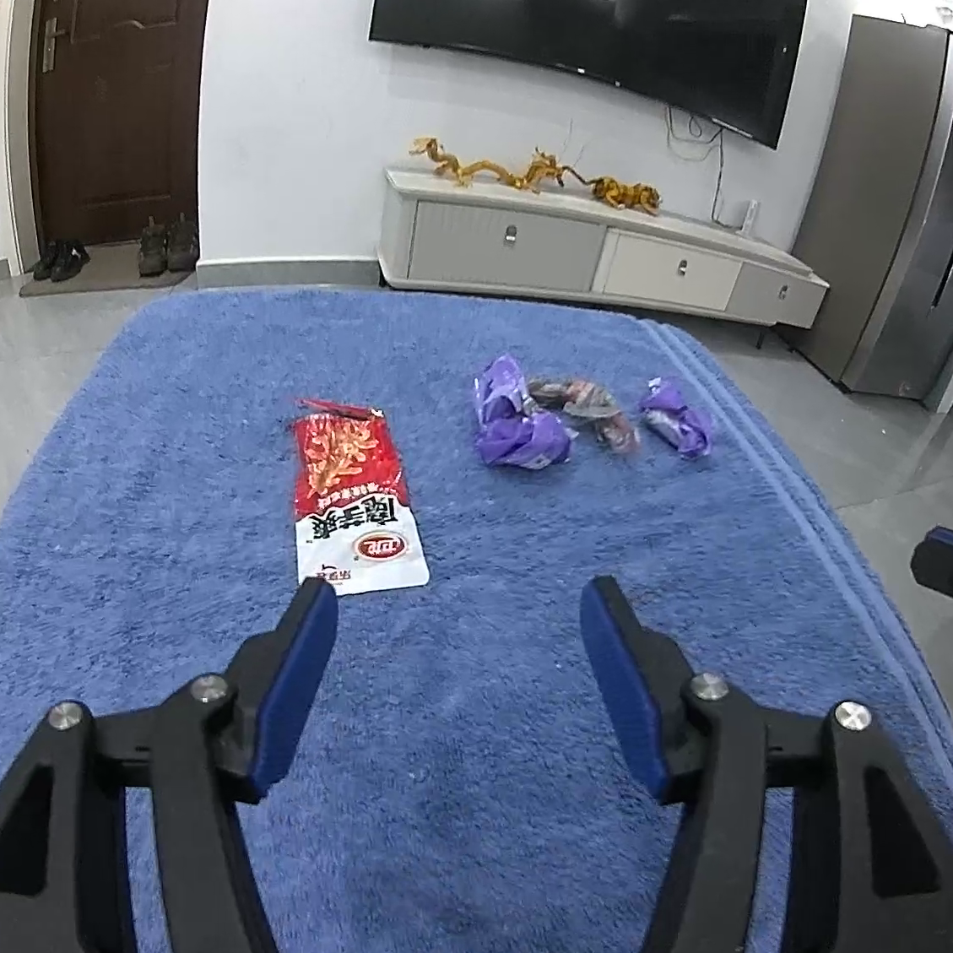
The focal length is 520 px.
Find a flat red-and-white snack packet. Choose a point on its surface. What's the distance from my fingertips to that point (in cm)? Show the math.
Where the fingertips would meet: at (458, 585), depth ≈ 13.1 cm
Flat red-and-white snack packet: at (355, 503), depth ≈ 27.5 cm
Ahead = object depth − fingertip depth = 27.5 − 13.1 = 14.4 cm
Right of the fingertips ≈ -5.5 cm
Down from the fingertips ≈ -0.6 cm
Straight-line distance = √(ahead² + right² + down²) = √(14.4² + (-5.5)² + (-0.6)²) = 15.4 cm
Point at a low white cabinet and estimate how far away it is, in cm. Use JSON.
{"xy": [603, 258], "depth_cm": 148.6}
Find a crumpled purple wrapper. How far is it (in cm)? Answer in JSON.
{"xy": [516, 427], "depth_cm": 30.5}
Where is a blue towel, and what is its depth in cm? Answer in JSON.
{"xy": [434, 727], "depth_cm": 19.2}
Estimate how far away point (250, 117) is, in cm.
121.1
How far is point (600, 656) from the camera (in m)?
0.10
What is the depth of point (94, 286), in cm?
146.2
